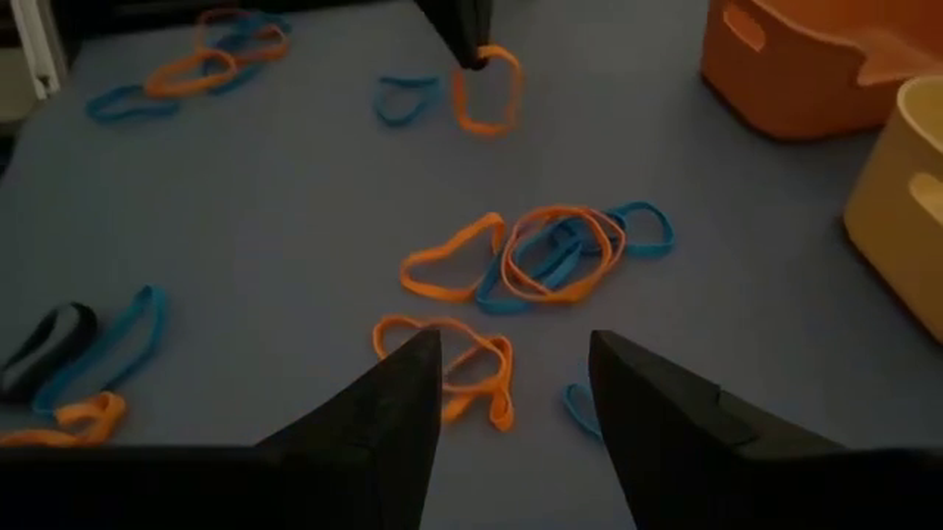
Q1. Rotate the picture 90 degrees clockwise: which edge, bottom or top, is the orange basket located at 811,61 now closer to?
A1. Bottom

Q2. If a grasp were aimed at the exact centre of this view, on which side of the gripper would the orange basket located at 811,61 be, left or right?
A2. Right

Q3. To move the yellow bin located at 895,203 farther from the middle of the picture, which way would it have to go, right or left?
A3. Right

